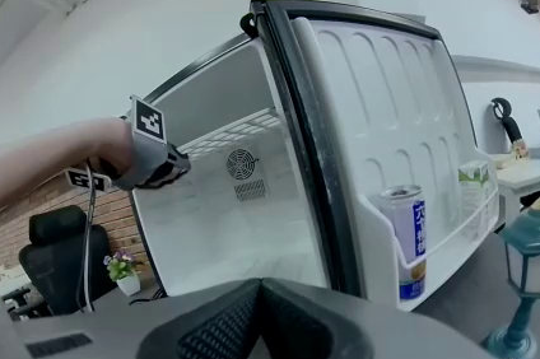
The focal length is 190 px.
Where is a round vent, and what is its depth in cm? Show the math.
Pixel: (240, 162)
Endpoints: (230, 154), (252, 175)
Apparent span = √((252 − 230)² + (175 − 154)²) = 30 px
Actual span ≈ 8.3 cm
Depth = focal length × actual span / apparent span = 190 × 8.3 / 30 = 52.6 cm
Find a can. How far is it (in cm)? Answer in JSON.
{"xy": [400, 205], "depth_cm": 17.0}
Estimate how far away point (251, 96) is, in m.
0.39
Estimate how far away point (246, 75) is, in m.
0.31
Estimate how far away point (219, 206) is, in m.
0.55
